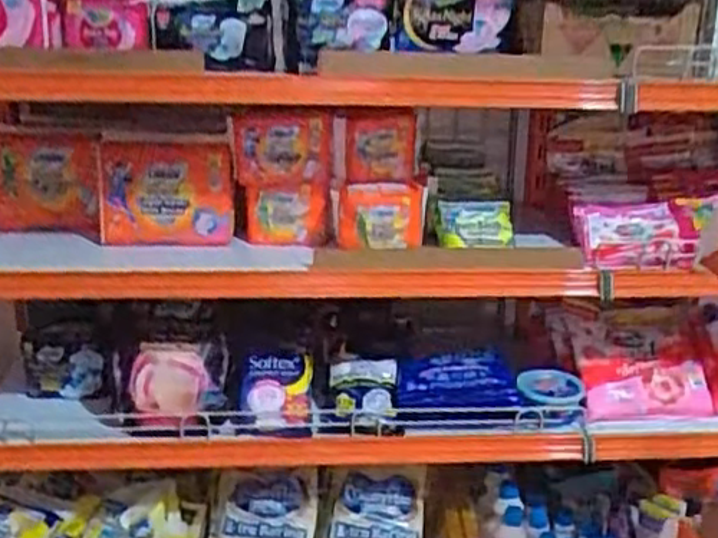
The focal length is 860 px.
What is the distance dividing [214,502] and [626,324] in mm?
711

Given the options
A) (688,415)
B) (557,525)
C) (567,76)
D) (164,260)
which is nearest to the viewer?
(567,76)

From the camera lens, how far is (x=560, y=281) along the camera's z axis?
116.4cm

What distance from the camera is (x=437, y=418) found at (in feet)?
4.127

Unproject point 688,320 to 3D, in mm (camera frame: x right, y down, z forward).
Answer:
(526, 82, 1375)

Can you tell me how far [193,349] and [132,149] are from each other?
0.286 m

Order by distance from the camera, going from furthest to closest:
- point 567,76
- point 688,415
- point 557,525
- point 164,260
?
point 557,525
point 688,415
point 164,260
point 567,76

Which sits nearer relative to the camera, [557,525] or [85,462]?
[85,462]

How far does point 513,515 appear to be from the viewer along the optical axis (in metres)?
1.295

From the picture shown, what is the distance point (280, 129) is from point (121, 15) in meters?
0.261

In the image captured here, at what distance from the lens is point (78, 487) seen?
4.411 feet

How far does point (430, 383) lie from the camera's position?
128.2cm

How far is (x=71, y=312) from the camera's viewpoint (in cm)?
126.6

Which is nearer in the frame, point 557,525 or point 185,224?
point 185,224

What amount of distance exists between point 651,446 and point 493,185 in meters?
0.462

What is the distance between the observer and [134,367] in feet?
4.022

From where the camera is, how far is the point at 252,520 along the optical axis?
132.4cm

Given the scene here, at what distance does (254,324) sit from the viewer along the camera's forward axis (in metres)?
1.253

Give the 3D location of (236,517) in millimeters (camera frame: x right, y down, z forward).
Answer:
(-190, 384, 1332)

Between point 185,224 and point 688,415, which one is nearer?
point 185,224

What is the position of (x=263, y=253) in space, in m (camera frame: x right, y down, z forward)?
(-0.135, -0.022, 1.222)

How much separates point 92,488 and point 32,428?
194 mm

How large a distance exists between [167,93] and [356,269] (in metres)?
0.319
